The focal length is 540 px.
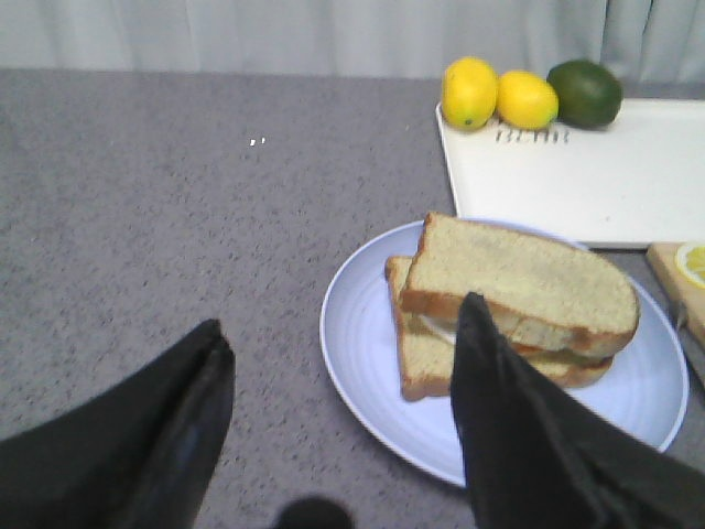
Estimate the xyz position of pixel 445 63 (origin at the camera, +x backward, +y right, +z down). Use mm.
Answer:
(-703, 120, -229)

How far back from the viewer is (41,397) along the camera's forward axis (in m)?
0.341

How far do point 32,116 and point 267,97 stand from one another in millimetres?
264

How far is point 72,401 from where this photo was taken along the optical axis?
1.110 feet

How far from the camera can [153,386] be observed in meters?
0.084

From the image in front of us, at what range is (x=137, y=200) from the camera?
0.498 metres

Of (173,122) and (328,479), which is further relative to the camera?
(173,122)

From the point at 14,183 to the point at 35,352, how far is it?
8.80 inches

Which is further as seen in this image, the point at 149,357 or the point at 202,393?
the point at 149,357

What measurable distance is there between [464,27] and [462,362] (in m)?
0.636

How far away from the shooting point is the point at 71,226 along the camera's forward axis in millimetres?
468

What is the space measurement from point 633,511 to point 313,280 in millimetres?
365

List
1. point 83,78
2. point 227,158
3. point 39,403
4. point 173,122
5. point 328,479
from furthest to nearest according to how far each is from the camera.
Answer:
point 83,78
point 173,122
point 227,158
point 39,403
point 328,479

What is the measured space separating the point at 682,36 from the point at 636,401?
55.1 centimetres

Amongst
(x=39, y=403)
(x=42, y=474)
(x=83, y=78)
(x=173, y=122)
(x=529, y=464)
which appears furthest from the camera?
(x=83, y=78)

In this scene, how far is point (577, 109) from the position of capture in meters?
0.580

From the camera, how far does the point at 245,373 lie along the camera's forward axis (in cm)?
35.6

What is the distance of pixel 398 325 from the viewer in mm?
362

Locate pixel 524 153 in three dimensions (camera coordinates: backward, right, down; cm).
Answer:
(-56.4, 17.8, -9.0)

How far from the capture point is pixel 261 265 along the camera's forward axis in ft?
1.422

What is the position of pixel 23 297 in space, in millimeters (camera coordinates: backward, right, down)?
(-405, -245, 42)

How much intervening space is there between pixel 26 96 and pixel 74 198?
24.8 cm

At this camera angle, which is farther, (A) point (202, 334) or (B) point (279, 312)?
(B) point (279, 312)
